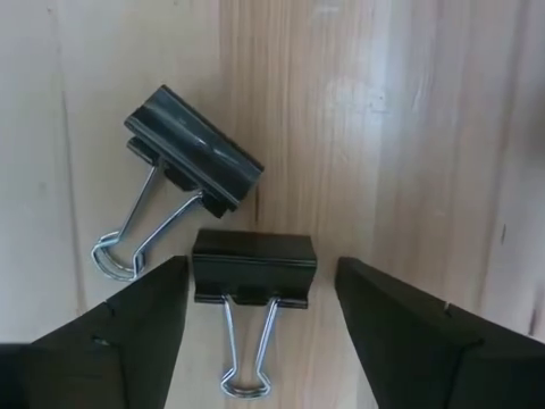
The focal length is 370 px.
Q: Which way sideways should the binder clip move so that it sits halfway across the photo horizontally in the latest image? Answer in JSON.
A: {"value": "right"}
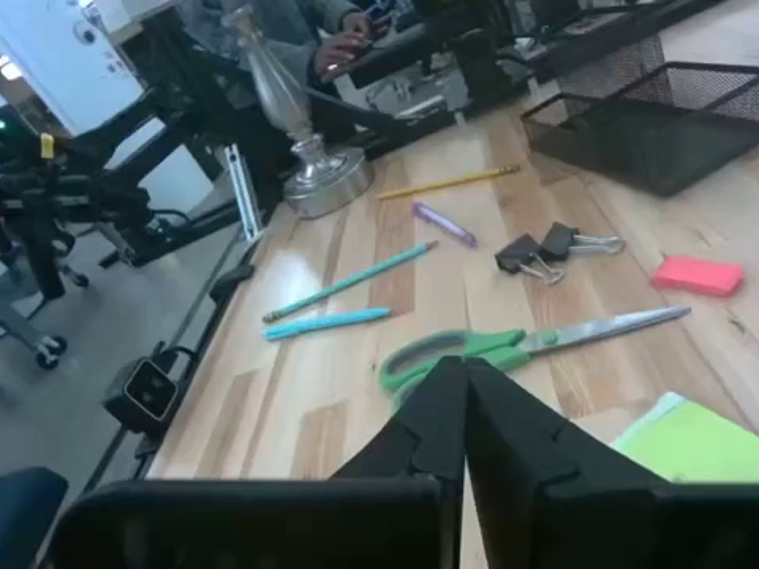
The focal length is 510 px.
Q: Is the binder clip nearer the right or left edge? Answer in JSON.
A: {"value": "right"}
